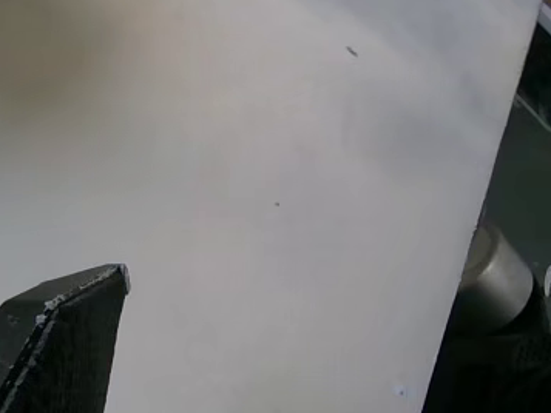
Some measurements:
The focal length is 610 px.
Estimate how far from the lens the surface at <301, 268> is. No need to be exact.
17 centimeters
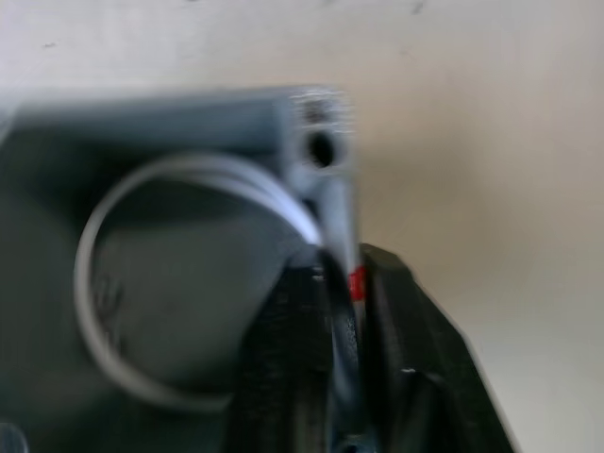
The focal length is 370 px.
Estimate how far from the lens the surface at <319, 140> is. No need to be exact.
7 centimeters
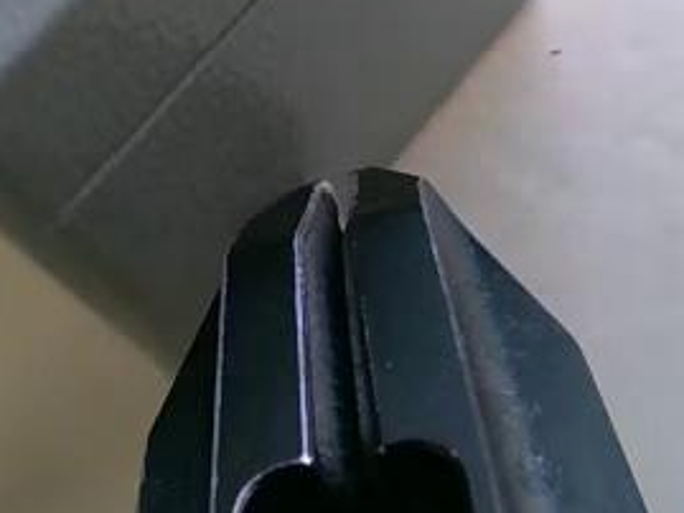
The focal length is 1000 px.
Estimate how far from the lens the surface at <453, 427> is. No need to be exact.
6 centimeters
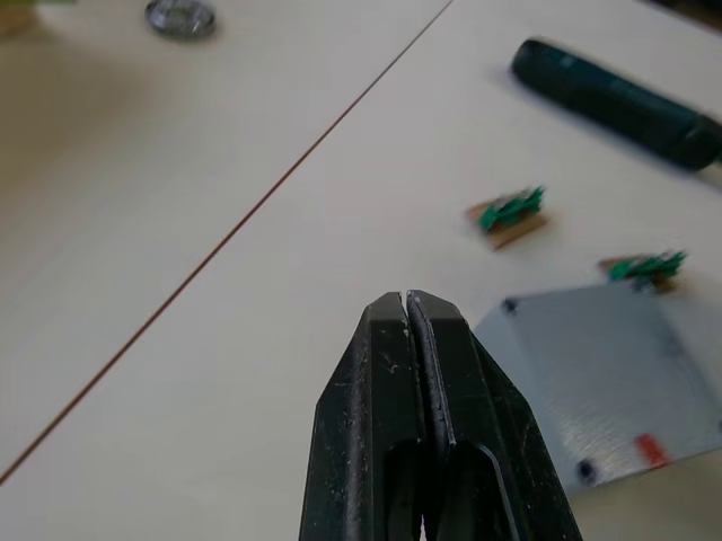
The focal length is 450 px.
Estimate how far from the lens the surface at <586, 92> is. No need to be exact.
33 centimeters
